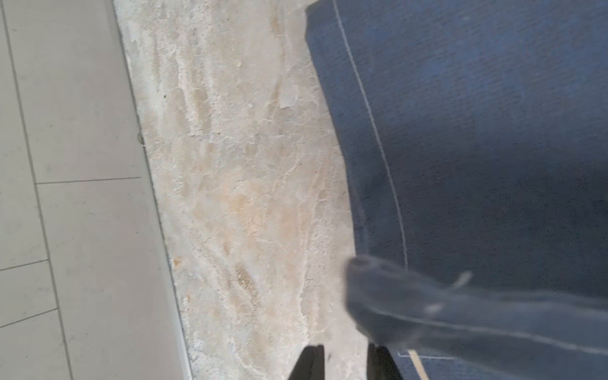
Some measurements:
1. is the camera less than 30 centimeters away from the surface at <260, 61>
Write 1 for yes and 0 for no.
1
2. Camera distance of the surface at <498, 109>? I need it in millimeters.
Estimated at 117 millimeters.
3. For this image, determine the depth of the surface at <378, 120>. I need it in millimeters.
The depth is 155 millimeters.
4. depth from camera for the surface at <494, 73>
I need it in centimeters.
It's about 11.7 centimeters away.
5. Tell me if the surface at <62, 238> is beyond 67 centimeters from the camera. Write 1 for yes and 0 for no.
0
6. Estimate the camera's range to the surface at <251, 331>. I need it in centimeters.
I'd say 23.0 centimeters.
